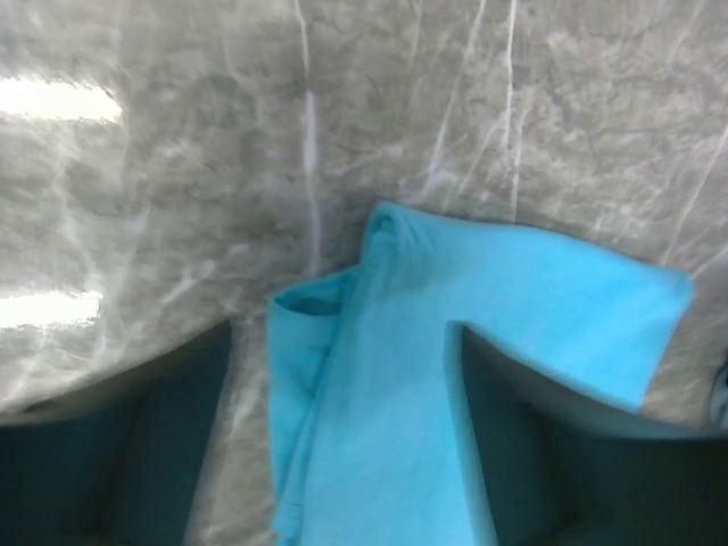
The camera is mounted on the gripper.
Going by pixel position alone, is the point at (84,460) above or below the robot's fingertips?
below
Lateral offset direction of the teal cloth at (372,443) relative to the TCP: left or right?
right
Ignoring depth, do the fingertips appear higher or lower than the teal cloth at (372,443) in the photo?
higher
